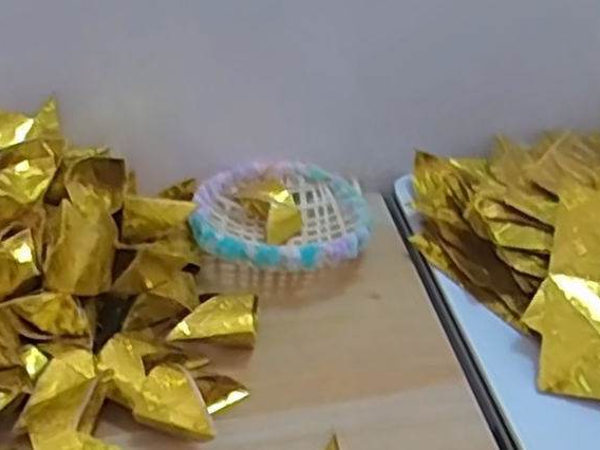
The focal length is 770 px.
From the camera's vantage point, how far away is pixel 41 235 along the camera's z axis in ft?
1.460

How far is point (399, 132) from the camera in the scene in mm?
1030

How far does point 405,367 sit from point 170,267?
0.495 feet

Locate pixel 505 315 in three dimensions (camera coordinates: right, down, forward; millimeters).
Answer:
(128, 56, 475)

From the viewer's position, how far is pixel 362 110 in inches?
41.57

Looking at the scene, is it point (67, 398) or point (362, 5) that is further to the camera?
point (362, 5)

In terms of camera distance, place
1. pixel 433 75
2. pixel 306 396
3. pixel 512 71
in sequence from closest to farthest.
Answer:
1. pixel 306 396
2. pixel 512 71
3. pixel 433 75

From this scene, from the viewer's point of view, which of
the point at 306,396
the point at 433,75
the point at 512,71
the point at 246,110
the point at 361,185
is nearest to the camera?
the point at 306,396

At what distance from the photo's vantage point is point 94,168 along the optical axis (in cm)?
50.1

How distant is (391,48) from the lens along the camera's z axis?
39.25 inches

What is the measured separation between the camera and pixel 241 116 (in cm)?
113.7

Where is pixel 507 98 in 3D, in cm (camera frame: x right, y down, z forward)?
(24.4, -14.9, 89.7)

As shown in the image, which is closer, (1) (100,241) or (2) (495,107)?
(1) (100,241)

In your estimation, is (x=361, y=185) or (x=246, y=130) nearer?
(x=361, y=185)

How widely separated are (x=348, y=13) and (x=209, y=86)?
245 mm

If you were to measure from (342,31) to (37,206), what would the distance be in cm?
66.8

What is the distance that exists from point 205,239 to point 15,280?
118 millimetres

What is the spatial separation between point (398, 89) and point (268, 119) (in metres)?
0.207

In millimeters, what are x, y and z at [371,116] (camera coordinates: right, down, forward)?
(98, -148, 1051)

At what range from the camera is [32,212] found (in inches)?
17.43

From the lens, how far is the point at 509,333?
46.3 cm

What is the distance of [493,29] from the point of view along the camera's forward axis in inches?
34.48

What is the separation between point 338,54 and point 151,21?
28.5cm
